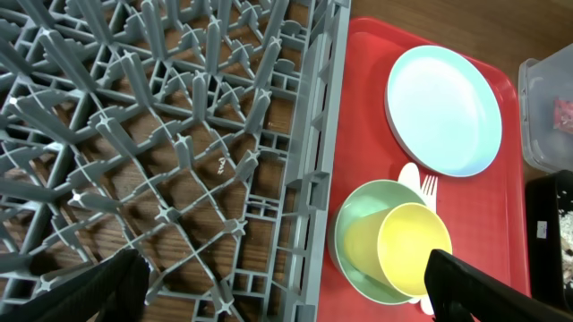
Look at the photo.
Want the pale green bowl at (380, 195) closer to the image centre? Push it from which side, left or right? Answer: right
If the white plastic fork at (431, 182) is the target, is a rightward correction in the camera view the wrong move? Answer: no
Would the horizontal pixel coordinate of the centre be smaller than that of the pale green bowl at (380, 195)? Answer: yes
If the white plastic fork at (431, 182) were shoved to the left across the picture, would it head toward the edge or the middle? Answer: the middle
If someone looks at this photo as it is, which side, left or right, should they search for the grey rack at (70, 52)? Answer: left
